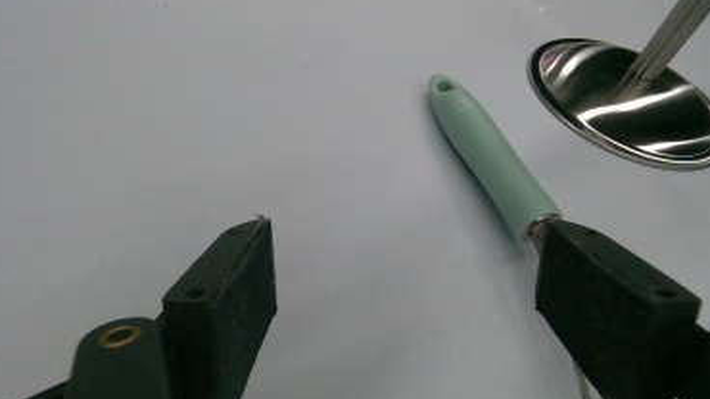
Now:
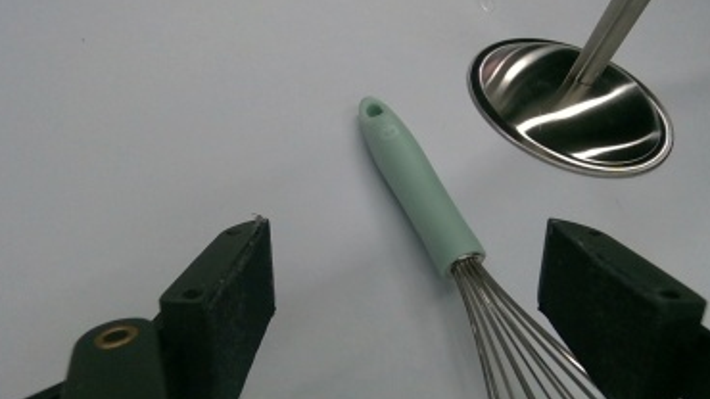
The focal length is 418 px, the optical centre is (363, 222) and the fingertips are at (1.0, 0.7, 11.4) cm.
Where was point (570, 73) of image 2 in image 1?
[632, 69]
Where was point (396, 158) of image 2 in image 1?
[470, 127]
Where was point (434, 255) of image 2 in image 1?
[508, 217]
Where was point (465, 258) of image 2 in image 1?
[542, 219]
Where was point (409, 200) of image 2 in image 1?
[483, 166]
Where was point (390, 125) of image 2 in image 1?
[463, 98]
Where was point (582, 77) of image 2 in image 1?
[643, 73]
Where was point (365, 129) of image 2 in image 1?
[435, 103]
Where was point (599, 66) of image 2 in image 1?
[661, 64]
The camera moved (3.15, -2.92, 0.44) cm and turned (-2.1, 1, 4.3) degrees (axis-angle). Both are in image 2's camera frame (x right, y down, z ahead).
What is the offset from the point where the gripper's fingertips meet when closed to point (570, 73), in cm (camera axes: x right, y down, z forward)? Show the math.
In image 1: (632, 69)
Lens distortion: small
Corrected for the turn = (632, 69) rotated by (2.1, -1, -4.3) degrees = (613, 33)
Shift in x = 613 − 570 = 43 px
Pixels from centre = 613 − 363 = 250 px
Depth = (focal length × move right − pixels from centre × move ahead) / shift = (418 × 3.15 − 250 × 0.44) / 43 = (1316.7 − 110) / 43 = 1206.7 / 43 = 28.1 cm
Right of the camera ≈ 14.1 cm
Down from the camera ≈ -10.1 cm
From the fingertips = (right, down, depth) − fingertips = (14.1, -10.1, 28.1) − (1.0, 0.7, 11.4) = (13.1, -10.8, 16.7) cm
Would the fingertips close on that exact spot? no
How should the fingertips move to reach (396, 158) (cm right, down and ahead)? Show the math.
In image 1: (470, 127)
Lens distortion: small
Corrected for the turn = (470, 127) rotated by (2.1, -1, -4.3) degrees = (455, 104)
Shift in x = 455 − 396 = 59 px
Pixels from centre = 455 − 363 = 92 px
Depth = (focal length × move right − pixels from centre × move ahead) / shift = (418 × 3.15 − 92 × 0.44) / 59 = (1316.7 − 40.48) / 59 = 1276.22 / 59 = 21.6 cm
Right of the camera = (x − centre x) × depth / focal length = (396 − 363) × 21.6 / 418 = 1.7 cm
Down from the camera = (y − centre y) × depth / focal length = (158 − 222) × 21.6 / 418 = -3.3 cm
From the fingertips = (right, down, depth) − fingertips = (1.7, -3.3, 21.6) − (1.0, 0.7, 11.4) = (0.7, -4.0, 10.2) cm
Would the fingertips close on that exact spot? no
